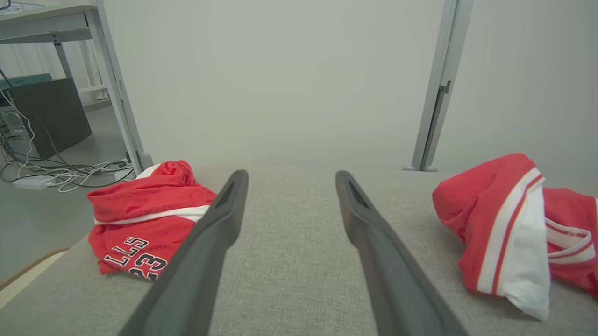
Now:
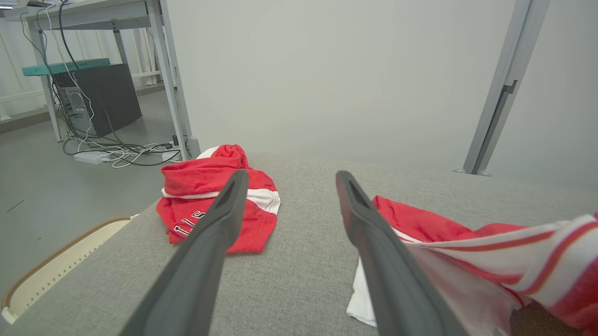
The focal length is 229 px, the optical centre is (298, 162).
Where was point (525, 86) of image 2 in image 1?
[458, 86]
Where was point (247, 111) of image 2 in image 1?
[201, 123]
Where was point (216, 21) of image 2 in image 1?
[160, 32]
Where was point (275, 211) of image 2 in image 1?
hidden
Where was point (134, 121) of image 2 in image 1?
[83, 139]
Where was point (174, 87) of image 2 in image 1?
[122, 102]
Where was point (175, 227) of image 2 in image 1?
[106, 257]
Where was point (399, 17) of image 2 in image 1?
[341, 26]
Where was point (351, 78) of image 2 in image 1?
[302, 85]
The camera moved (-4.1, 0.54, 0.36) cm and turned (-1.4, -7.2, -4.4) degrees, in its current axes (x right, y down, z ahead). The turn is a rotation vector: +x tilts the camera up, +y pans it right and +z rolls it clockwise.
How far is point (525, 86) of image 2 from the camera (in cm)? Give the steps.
Same point in image 1: (458, 86)
Lens distortion: too large to triangulate
Depth ≈ 55.1 cm
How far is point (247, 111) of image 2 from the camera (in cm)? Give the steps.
Same point in image 1: (201, 123)
Lens distortion: small
Without the rotation = (201, 123) rotated by (1.4, 7.2, 4.4) degrees = (236, 113)
Parallax in x = 236 − 247 = -11 px
Pixels from centre = 236 − 298 = -62 px
Depth = (focal length × move right − pixels from centre × move ahead) / parallax = (229 × (-4.1) − (-62) × 0.36) / (-11) = (-938.9 − (-22.32)) / (-11) = -916.58 / (-11) = 83.3 cm
